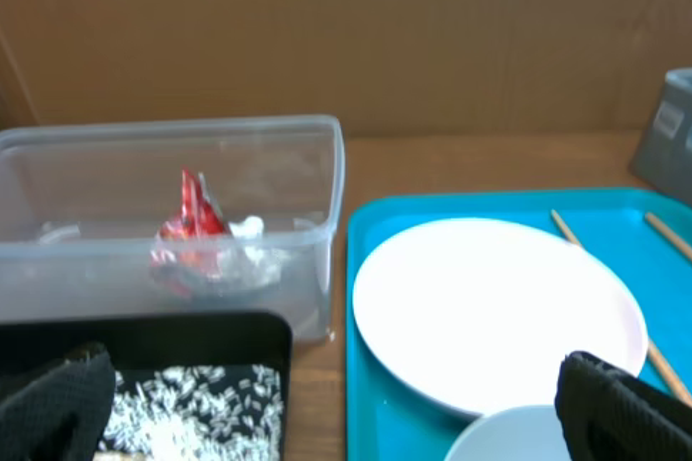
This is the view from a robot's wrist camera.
Aligning the TCP with the white plate at (484,297) requires a shift to the right.
Looking down the gripper's axis, the fingertips are behind the white plate at (484,297) by 21 centimeters.
